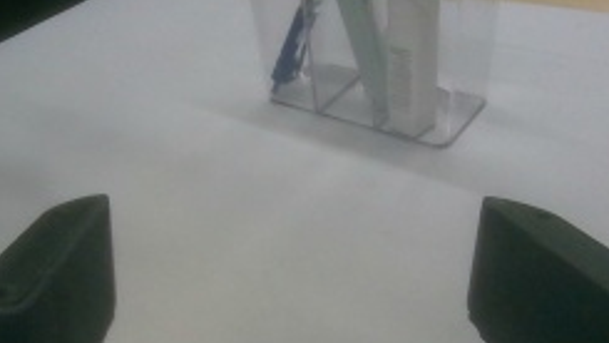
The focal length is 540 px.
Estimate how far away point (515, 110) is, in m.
0.309
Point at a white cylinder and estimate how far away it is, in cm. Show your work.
Location: (413, 6)
Endpoints: (386, 48), (436, 48)
Span in pixels = 436 - 386 = 50 px
True span: about 2.5 cm
Depth = focal length * true span / span in pixels = 540 * 2.5 / 50 = 27.0 cm
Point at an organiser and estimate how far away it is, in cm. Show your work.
Location: (319, 80)
Endpoints: (258, 27), (494, 31)
Span in pixels = sqrt((494 - 258)^2 + (31 - 27)^2) = 236 px
True span: about 13.1 cm
Depth = focal length * true span / span in pixels = 540 * 13.1 / 236 = 30.0 cm
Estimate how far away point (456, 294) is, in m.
0.221
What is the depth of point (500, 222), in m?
0.088
